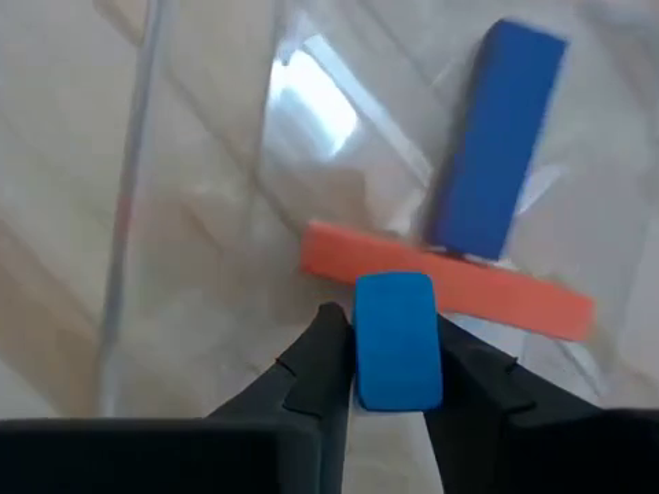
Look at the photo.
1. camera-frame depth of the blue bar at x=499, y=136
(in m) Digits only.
0.142
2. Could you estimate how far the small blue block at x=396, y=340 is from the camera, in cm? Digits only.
8.1
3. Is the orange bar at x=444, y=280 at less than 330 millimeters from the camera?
yes
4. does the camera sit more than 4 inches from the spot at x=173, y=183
yes
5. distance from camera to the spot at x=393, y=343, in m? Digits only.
0.080
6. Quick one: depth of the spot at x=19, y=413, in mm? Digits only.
167
